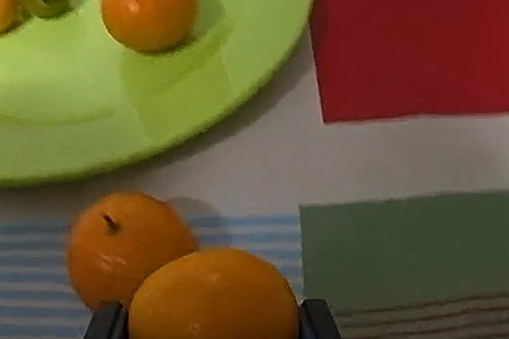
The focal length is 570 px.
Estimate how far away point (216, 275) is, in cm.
10.8
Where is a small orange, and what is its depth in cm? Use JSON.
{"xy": [148, 2], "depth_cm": 22.7}
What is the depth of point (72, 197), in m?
0.21
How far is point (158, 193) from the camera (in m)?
0.21
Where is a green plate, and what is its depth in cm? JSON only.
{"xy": [46, 101], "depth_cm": 24.0}
